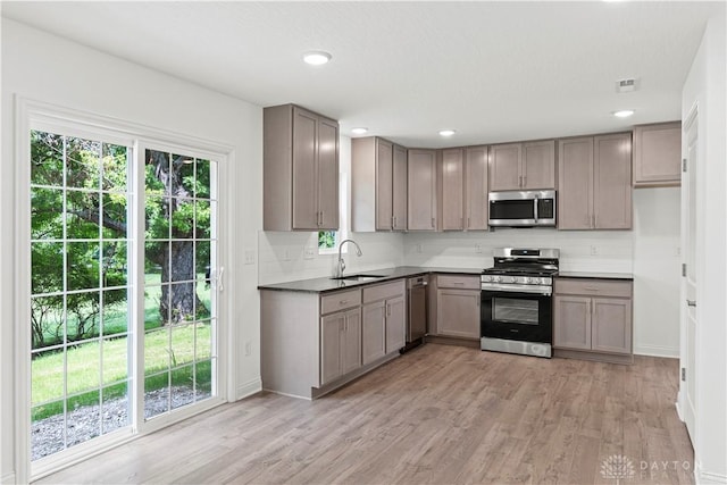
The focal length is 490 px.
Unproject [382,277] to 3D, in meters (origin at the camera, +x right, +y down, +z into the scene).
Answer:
(0.19, 0.36, 4.98)

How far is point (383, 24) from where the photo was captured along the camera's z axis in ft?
8.35

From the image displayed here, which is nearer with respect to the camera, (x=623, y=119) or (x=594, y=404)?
(x=594, y=404)

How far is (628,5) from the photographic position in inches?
92.3

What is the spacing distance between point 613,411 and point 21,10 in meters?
4.44

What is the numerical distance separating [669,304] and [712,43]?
3528 millimetres

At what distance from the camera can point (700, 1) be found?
2307 mm

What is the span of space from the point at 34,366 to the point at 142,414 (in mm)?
801

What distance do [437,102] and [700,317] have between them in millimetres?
2430

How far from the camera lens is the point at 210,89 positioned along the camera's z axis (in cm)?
366

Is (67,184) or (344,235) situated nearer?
(67,184)

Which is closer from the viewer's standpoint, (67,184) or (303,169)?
(67,184)

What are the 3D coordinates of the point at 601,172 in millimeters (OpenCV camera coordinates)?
(2551, -755, 5258)

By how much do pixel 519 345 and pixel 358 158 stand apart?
2.73 meters

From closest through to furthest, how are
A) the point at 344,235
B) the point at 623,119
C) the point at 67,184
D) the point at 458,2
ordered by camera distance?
the point at 458,2 < the point at 67,184 < the point at 623,119 < the point at 344,235

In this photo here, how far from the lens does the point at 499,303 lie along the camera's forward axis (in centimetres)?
549

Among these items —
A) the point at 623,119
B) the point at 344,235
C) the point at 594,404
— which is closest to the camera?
the point at 594,404

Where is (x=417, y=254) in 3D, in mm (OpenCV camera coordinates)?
(743, 172, 6750)

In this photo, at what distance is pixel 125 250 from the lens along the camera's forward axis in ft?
10.5

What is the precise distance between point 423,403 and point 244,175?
233 cm

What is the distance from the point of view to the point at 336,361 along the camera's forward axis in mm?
4109

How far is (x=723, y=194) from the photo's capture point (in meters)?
2.50

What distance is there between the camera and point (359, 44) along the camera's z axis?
2.81m
